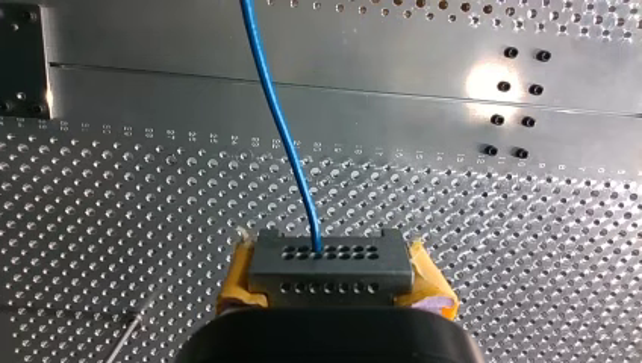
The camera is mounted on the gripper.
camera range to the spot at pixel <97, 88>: 42 centimetres.
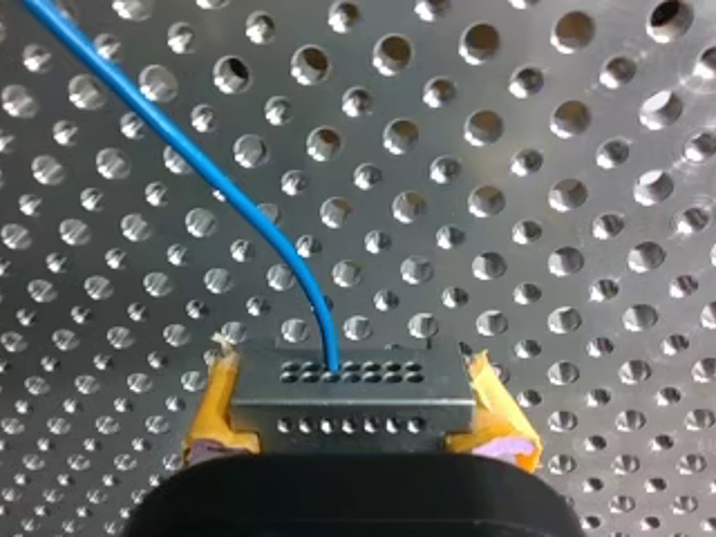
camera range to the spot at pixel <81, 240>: 20 centimetres.
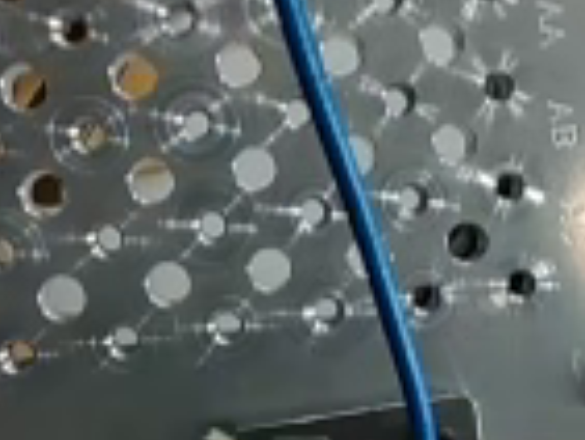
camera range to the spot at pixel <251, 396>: 25 centimetres.
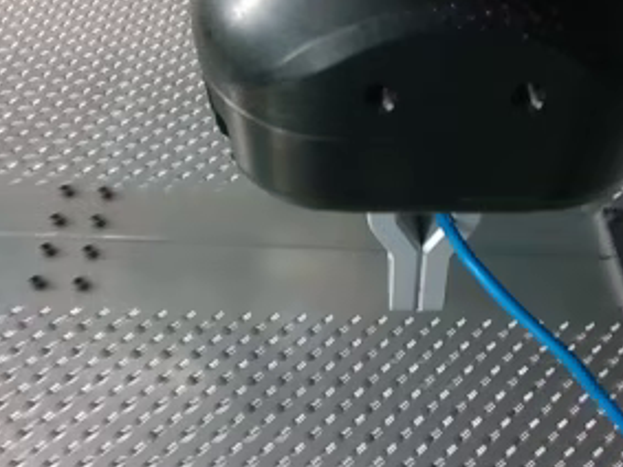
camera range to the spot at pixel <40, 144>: 59 centimetres.
